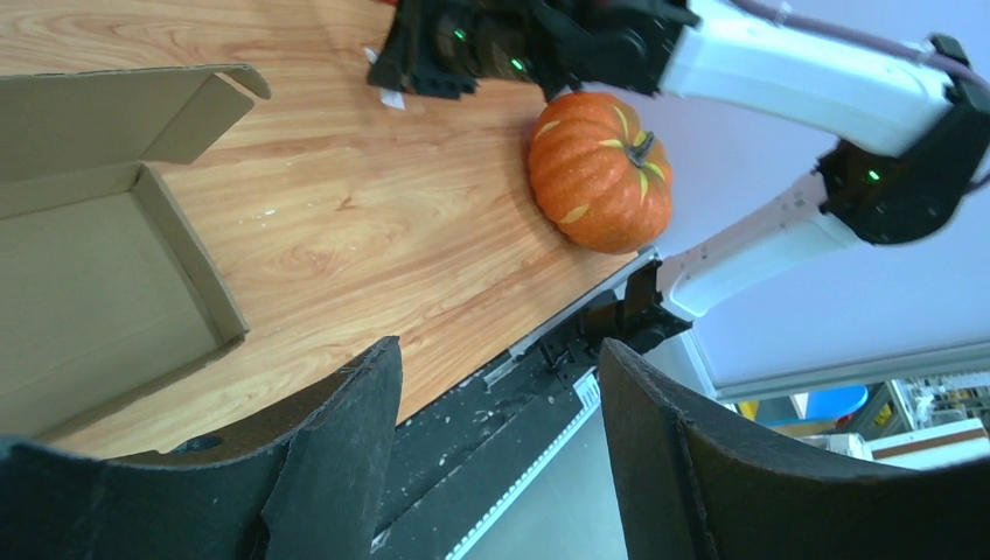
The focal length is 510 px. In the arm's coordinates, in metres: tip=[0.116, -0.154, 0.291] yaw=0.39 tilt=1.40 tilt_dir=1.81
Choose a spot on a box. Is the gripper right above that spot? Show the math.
Box: pixel (121, 315)
Spot straight below the gripper: (212, 444)
Error right in the image ≈ -0.074 m
Error up in the image ≈ 0.073 m
Image right, in the arm's axes = (cos(yaw), sin(yaw)) = (cos(0.39), sin(0.39)) = (0.925, 0.380)
Image up, in the arm's axes = (-sin(yaw), cos(yaw)) = (-0.380, 0.925)
Move = error right × image right + error up × image up = -0.074 × (0.925, 0.380) + 0.073 × (-0.380, 0.925) = (-0.096, 0.039) m
New position = tip + move = (0.116, -0.154) + (-0.096, 0.039) = (0.020, -0.115) m
Length of the move = √((-0.096)² + 0.039²) = 0.104 m
Lined up (within 0.02 m)? 0.104 ≥ 0.02, so no
